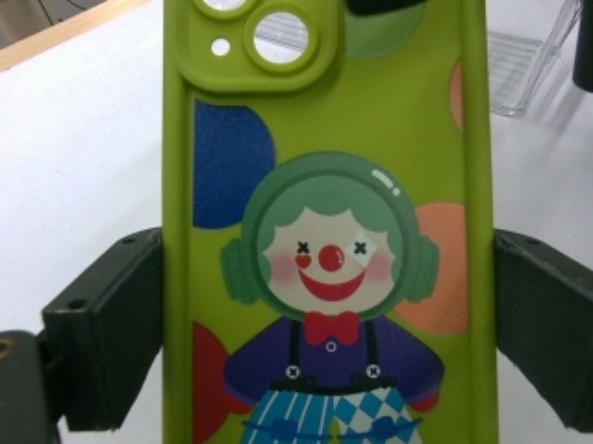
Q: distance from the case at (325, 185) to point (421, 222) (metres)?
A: Taking depth into account, the case at (325, 185) and point (421, 222) are 0.02 m apart.
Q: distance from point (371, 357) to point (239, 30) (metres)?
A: Taking depth into account, point (371, 357) and point (239, 30) are 0.07 m apart.
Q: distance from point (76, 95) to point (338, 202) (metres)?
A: Taking depth into account, point (76, 95) and point (338, 202) are 0.30 m apart.
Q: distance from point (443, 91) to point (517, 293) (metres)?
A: Taking depth into account, point (443, 91) and point (517, 293) are 0.04 m apart.
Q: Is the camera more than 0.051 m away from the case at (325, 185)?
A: Yes
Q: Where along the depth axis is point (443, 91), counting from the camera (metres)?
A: Relative to the camera, point (443, 91) sits at a depth of 0.09 m.
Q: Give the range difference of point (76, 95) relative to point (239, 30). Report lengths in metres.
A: The depth gap between point (239, 30) and the farther point (76, 95) is 0.22 m.
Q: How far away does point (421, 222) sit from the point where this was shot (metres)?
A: In camera coordinates, point (421, 222) has a depth of 0.08 m.
